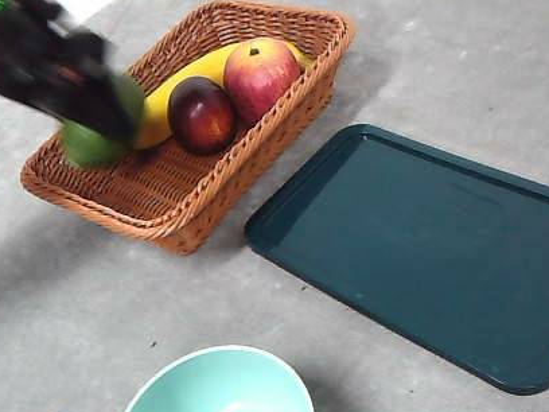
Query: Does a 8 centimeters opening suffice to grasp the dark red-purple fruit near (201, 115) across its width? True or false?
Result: True.
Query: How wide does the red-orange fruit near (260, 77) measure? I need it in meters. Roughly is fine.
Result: 0.07 meters.
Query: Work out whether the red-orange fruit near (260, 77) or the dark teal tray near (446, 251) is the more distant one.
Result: The red-orange fruit.
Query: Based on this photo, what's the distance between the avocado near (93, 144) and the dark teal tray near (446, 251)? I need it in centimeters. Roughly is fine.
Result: 31 centimeters.
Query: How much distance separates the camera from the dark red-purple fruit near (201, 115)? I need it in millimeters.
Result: 524 millimeters.
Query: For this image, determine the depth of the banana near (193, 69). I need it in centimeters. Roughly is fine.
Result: 58 centimeters.
